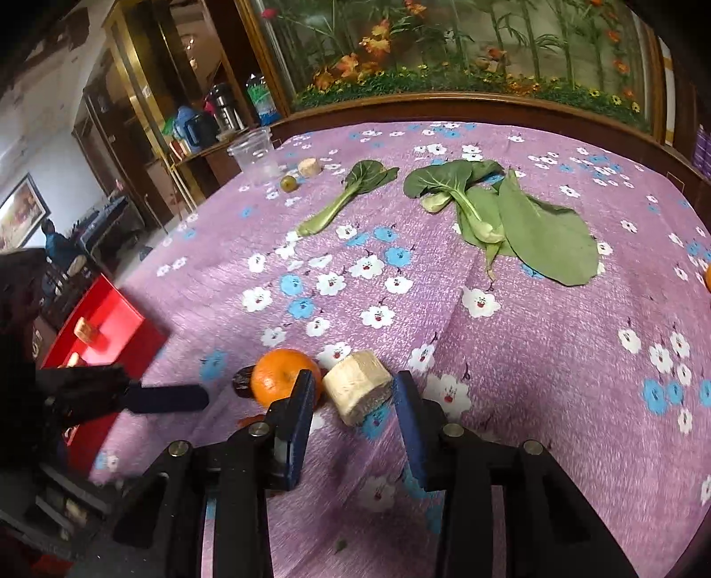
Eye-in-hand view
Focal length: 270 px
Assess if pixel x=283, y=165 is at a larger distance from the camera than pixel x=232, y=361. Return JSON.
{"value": true}
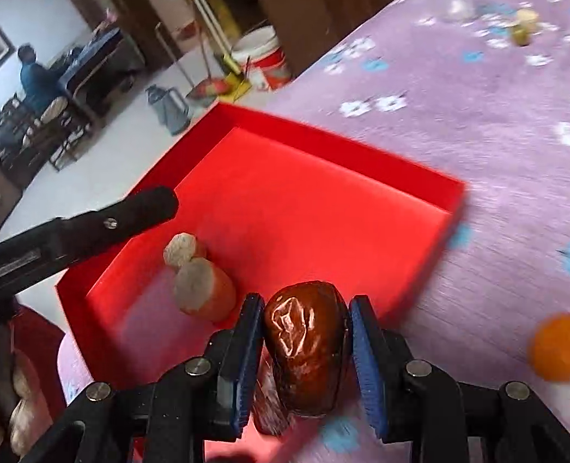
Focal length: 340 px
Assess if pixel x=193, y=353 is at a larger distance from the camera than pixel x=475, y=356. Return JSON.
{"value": true}
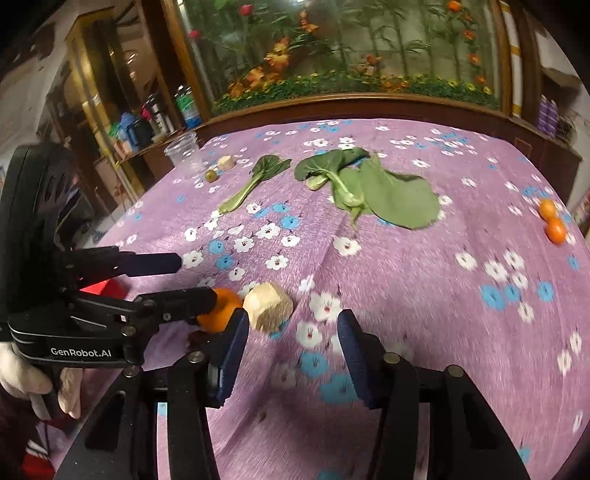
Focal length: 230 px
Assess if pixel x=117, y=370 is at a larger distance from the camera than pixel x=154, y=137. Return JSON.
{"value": false}
